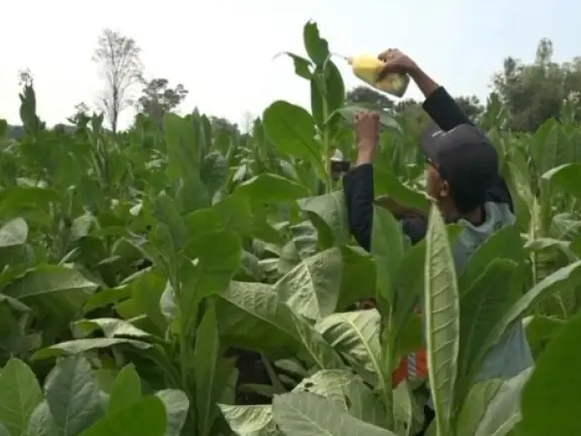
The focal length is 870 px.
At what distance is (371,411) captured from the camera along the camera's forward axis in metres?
1.48

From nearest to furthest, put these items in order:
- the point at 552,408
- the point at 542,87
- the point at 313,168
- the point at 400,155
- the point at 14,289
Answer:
1. the point at 552,408
2. the point at 14,289
3. the point at 313,168
4. the point at 400,155
5. the point at 542,87

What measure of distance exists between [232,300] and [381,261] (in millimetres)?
553

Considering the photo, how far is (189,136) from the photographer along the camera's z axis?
338 centimetres

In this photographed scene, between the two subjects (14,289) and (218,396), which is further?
(14,289)

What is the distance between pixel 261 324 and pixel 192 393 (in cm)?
23

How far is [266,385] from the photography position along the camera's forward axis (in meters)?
2.29

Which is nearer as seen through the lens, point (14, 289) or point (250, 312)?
point (250, 312)

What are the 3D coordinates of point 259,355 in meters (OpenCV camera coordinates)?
(-0.10, 0.44, 2.75)

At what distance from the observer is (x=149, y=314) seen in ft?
7.16

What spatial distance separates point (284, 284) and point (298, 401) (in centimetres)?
106

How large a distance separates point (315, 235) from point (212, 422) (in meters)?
0.66

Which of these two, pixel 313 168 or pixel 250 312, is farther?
pixel 313 168

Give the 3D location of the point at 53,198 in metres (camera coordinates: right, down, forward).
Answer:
(-0.76, -0.06, 2.79)

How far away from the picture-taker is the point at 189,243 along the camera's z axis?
6.08 feet

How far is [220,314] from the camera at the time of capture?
2044 mm

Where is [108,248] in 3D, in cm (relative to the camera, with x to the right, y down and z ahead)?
(-70, 12, 337)

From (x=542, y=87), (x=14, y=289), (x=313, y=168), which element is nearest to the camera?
(x=14, y=289)

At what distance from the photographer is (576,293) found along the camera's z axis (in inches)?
103

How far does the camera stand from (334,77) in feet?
8.89

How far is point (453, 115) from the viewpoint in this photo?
3.65m

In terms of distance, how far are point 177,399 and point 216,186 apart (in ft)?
7.05

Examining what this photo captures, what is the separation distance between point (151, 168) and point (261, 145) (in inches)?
28.2
